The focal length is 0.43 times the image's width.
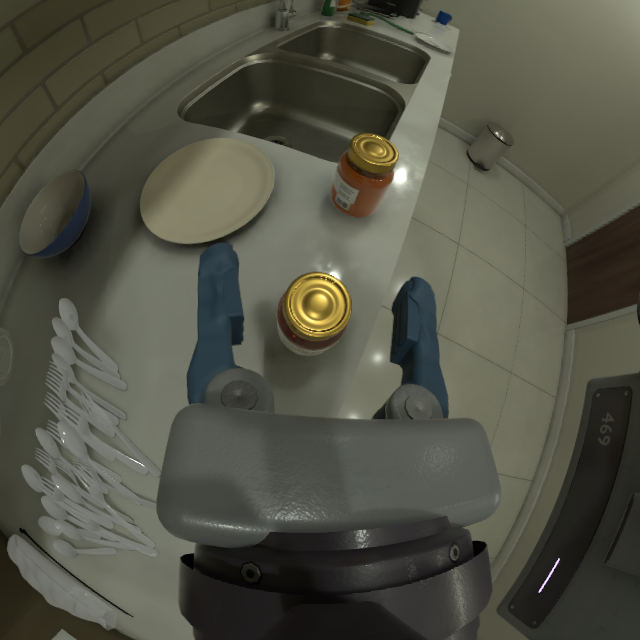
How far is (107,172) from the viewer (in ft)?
1.080

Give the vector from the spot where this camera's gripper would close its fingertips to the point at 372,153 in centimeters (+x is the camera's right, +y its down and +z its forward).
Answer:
(5.9, -16.9, 14.3)

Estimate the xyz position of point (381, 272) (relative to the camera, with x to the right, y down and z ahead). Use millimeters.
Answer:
(81, -62, 349)

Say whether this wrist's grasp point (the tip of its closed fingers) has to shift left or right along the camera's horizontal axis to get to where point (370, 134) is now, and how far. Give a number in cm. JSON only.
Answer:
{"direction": "right", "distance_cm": 6.0}

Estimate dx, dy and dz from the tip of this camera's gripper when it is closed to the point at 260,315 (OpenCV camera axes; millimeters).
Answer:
(-70, 14, 194)

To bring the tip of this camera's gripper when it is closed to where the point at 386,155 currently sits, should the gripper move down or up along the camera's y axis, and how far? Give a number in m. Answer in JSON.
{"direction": "up", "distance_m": 0.170}

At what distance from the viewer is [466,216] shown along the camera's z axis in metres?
1.540

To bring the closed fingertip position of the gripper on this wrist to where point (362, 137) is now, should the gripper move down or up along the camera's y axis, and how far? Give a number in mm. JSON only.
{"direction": "up", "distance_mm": 196}

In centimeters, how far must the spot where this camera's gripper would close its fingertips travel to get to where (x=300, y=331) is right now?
10.1

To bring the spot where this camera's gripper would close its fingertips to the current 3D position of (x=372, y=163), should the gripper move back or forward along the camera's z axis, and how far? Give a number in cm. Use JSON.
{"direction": "forward", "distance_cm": 13.8}

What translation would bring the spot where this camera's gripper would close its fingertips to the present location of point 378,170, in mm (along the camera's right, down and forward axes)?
(65, -148, 147)

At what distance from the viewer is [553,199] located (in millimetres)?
1705

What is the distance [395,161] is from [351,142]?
55 millimetres

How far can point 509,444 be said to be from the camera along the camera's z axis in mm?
1248

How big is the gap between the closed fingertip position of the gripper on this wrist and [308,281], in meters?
0.108

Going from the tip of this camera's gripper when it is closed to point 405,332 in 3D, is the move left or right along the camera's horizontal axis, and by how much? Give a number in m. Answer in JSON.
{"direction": "right", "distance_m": 0.031}

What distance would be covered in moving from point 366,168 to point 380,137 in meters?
0.056

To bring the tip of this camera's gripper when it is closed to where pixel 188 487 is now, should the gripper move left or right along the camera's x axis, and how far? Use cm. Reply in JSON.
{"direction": "left", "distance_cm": 2.2}

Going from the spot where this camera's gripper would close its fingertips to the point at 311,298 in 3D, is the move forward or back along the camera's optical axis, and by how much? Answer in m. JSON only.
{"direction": "forward", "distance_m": 0.103}
